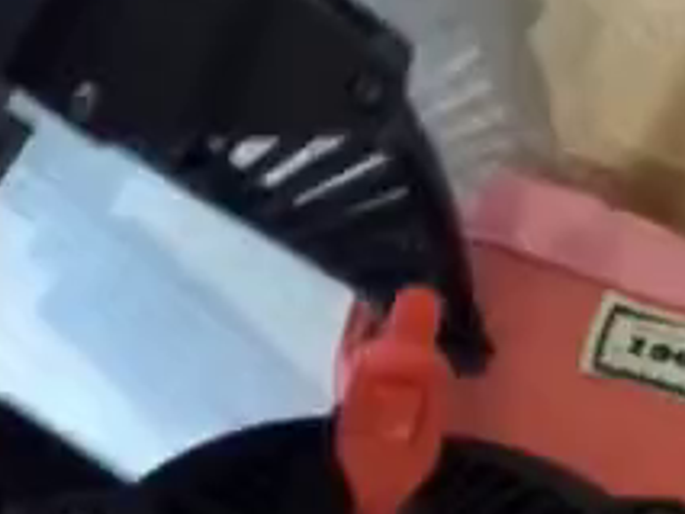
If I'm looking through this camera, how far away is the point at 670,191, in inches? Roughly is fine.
That's 11 inches.
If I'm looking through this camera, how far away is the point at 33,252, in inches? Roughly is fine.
That's 13 inches.
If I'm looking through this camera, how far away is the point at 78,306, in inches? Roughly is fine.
That's 13 inches.
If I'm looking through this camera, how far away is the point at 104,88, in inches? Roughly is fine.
That's 7 inches.
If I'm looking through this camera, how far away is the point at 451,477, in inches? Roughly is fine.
That's 6 inches.
